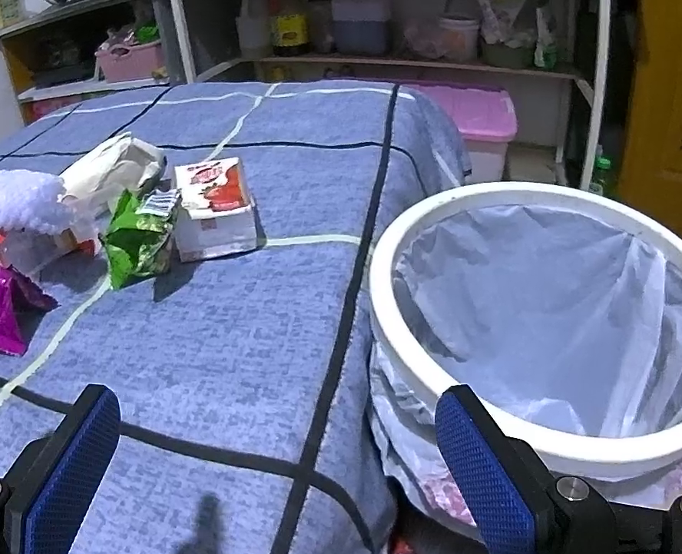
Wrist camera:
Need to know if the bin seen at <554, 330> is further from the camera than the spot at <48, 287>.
yep
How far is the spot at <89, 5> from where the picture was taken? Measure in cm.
94.1 centimeters
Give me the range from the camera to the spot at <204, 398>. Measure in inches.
7.8 inches
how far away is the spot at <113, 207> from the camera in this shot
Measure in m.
0.312 meters
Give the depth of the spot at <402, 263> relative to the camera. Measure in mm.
285 millimeters
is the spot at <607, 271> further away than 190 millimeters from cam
yep
